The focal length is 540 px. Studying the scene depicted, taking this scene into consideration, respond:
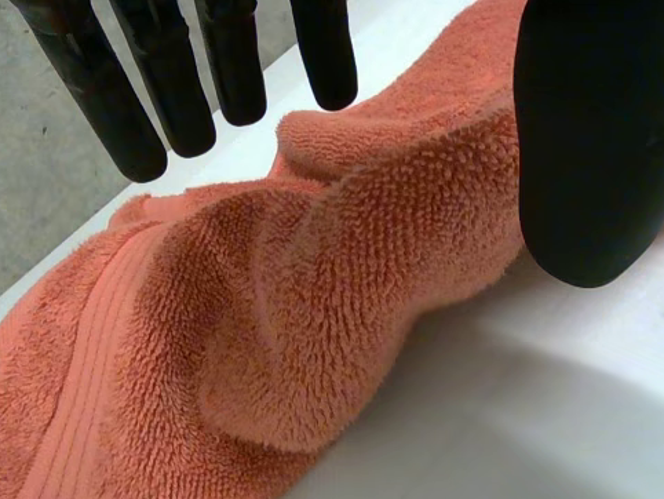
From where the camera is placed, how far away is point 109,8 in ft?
1.832

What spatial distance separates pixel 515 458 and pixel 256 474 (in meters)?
0.073

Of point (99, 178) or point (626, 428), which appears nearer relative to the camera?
point (626, 428)

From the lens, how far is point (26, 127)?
1.779 ft

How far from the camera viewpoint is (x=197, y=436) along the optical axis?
15.4cm

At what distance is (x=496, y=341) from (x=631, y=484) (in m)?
0.051

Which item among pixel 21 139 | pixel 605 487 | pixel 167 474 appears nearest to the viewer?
pixel 605 487

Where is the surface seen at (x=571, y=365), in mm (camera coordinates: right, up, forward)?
(62, -30, 142)

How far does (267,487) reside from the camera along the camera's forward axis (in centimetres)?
15.9

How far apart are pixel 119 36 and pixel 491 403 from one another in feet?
1.883

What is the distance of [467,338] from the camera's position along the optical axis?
0.542 ft

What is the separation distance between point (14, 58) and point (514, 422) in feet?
1.899

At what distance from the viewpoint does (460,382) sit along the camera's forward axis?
0.512ft

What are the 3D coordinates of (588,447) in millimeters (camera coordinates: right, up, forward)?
(59, -45, 126)

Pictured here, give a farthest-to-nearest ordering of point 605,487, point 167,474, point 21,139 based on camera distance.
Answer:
point 21,139
point 167,474
point 605,487

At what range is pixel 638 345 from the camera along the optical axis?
0.446ft

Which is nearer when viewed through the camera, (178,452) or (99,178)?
(178,452)

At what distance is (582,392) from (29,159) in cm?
57.5

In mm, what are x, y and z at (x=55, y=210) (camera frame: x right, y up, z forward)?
(-299, 43, 574)

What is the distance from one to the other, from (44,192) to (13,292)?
11.0 cm

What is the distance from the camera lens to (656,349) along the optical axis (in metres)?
0.133

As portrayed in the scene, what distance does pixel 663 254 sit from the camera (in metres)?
0.150

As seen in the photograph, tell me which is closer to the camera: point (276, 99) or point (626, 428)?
point (626, 428)
